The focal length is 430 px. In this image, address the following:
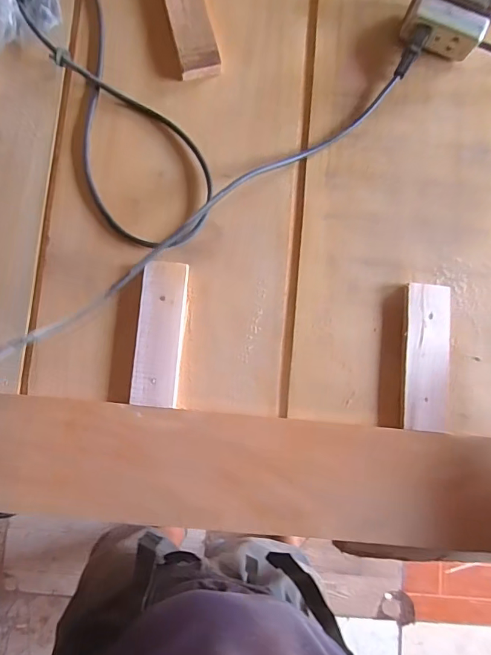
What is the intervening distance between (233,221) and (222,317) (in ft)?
0.351

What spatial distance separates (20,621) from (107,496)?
112.1cm

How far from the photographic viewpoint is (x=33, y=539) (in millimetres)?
1177

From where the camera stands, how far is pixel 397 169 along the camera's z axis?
0.513 metres

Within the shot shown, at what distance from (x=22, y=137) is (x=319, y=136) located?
1.073 ft

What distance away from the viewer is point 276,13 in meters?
0.541

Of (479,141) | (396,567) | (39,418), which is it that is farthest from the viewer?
(396,567)

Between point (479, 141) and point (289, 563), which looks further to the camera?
point (289, 563)

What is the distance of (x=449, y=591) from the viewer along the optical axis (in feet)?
4.211

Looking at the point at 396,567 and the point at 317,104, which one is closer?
the point at 317,104

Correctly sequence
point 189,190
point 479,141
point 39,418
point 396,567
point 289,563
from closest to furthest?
point 39,418, point 189,190, point 479,141, point 289,563, point 396,567

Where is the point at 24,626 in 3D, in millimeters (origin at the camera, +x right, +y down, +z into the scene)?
(-639, 865, 1115)

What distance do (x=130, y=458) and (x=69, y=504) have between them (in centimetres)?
7.4

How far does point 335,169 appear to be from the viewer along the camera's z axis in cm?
50.8

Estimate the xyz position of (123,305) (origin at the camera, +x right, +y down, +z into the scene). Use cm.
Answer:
(-12.7, -2.1, 44.1)

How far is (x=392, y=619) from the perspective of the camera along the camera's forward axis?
48.67 inches

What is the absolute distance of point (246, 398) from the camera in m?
0.441

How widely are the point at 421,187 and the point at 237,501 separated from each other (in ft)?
1.272

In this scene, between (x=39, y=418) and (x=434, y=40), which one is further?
(x=434, y=40)

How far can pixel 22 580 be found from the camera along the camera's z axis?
115.1cm

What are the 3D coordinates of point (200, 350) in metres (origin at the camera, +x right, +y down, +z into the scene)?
(-0.048, 0.026, 0.449)

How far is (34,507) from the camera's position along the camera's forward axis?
388mm

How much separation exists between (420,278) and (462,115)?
19.7 cm
